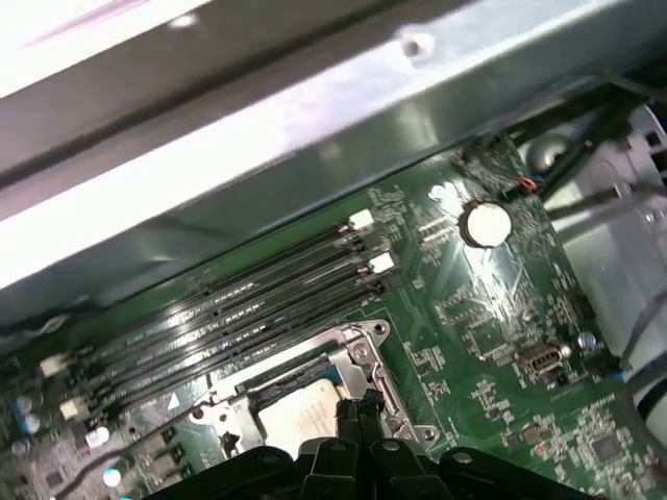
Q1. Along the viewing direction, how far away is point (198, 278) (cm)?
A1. 19.3 centimeters

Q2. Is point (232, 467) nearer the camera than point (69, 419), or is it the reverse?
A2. point (232, 467)

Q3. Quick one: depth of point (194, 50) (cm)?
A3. 4.3 centimeters

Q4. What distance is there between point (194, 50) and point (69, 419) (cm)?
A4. 19.0 centimeters

